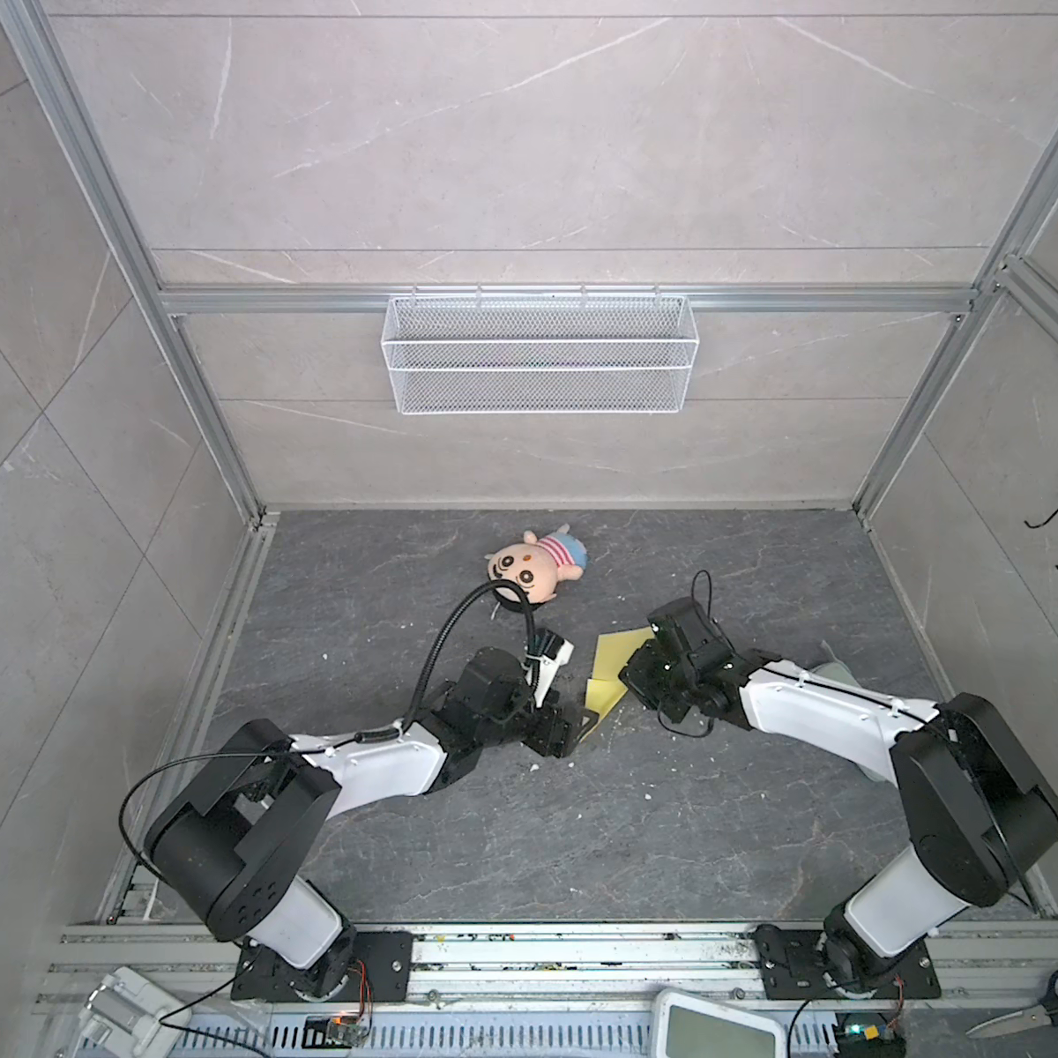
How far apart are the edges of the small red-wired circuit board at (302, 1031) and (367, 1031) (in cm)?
8.9
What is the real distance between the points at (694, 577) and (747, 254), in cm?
51.4
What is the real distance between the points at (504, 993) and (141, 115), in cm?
112.8
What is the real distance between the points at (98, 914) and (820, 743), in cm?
90.7
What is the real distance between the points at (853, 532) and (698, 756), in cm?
58.1
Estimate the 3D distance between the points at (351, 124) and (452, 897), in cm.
95.8
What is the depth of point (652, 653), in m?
0.842
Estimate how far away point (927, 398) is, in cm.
106.0
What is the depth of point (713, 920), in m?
0.790
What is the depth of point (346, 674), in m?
1.001
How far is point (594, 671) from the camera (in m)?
0.983
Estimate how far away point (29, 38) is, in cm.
70.0
